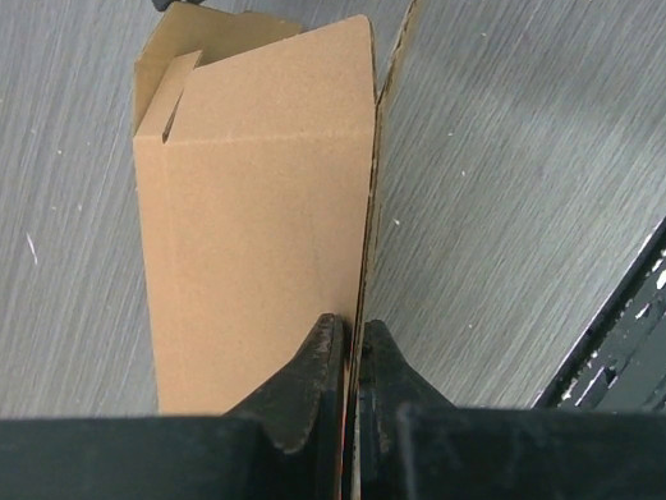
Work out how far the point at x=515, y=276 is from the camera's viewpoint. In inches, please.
The point at x=515, y=276 sits about 12.7 inches away.

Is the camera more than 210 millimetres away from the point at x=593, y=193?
Yes.

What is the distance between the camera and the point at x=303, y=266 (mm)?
160 millimetres, roughly.

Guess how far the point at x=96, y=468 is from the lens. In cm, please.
The camera is 3.2 centimetres from the point at x=96, y=468.

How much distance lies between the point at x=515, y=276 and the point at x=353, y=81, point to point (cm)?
Just about 20.8 centimetres.

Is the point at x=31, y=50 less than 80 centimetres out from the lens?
Yes.

